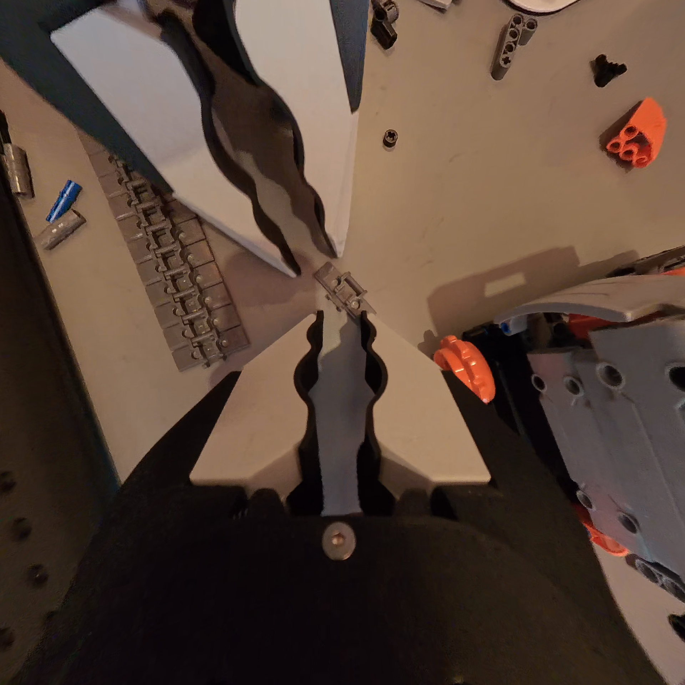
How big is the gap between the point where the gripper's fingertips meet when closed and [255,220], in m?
0.062

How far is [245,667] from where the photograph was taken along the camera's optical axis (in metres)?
0.037

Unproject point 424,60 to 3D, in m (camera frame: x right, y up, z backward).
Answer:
(0.046, 0.159, -0.162)

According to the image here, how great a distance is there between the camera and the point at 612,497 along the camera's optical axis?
0.100 meters

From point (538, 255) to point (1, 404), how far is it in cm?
27.8

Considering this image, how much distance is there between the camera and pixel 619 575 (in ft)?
0.542

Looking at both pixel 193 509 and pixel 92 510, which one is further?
pixel 92 510

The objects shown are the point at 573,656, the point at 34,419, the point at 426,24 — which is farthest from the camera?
the point at 426,24

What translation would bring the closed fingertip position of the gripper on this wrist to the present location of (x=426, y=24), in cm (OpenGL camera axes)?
(4.7, 16.4, -0.9)

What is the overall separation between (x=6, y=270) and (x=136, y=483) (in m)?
0.148

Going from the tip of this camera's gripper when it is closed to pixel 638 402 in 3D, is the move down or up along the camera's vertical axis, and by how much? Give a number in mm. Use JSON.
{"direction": "down", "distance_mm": 30}

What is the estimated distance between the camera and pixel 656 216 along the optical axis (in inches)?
6.66

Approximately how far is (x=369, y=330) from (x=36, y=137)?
0.654 ft

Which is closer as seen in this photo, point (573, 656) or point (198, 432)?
point (573, 656)

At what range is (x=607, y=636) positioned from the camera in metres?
0.043

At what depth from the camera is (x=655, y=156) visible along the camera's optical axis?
15.6cm

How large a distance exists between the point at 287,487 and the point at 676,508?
0.317 ft

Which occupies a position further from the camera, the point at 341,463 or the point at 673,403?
the point at 341,463

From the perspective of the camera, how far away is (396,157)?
0.161m

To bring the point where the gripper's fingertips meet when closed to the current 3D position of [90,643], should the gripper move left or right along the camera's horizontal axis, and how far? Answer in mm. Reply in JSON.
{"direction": "left", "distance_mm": 35}

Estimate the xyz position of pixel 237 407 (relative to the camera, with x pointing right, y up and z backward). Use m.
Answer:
(-0.029, -0.018, -0.080)

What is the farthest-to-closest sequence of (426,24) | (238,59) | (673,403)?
(426,24)
(238,59)
(673,403)

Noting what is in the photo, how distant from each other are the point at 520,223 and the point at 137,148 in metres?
0.182

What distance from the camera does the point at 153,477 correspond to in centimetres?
6.2

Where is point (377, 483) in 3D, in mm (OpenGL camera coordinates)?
(19, -78, -158)

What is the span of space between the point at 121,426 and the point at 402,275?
17.0 centimetres

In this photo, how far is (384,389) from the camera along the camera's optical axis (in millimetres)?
87
